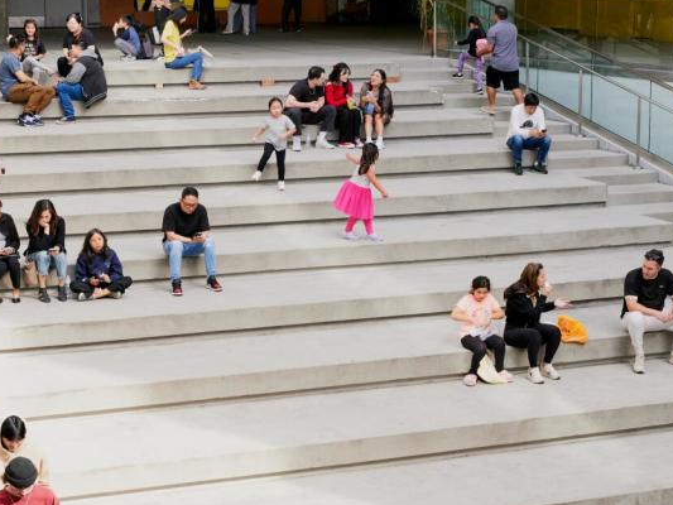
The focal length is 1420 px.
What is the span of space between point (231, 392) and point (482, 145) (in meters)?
6.90

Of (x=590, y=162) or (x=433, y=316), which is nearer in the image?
(x=433, y=316)

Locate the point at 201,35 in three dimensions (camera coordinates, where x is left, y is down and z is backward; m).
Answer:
(2.53, -4.07, -26.93)

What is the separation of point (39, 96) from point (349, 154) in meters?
3.56

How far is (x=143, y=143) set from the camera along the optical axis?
637 inches

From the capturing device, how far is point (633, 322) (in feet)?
40.2

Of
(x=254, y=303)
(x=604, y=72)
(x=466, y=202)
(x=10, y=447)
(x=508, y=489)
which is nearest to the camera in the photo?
(x=10, y=447)

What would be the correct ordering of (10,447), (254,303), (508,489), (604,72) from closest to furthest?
(10,447) → (508,489) → (254,303) → (604,72)

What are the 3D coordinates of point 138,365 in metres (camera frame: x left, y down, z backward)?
(1.60, 0.91, -11.54)

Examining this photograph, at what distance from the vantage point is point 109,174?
1498cm

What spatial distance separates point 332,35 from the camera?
26.6m

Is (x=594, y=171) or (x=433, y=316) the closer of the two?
(x=433, y=316)

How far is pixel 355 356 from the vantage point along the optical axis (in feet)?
38.6

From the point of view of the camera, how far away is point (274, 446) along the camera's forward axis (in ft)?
34.2

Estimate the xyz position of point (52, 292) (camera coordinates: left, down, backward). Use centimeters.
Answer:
(255, 36, -1292)

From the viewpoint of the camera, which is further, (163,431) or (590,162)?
(590,162)

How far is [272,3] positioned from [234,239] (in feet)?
62.0

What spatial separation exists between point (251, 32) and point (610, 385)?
17.0 m

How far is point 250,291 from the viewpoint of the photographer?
13048 mm

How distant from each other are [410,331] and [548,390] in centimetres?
146

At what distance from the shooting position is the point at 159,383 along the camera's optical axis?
1113 centimetres

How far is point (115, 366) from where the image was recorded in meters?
11.5

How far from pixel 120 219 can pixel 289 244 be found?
1674 mm
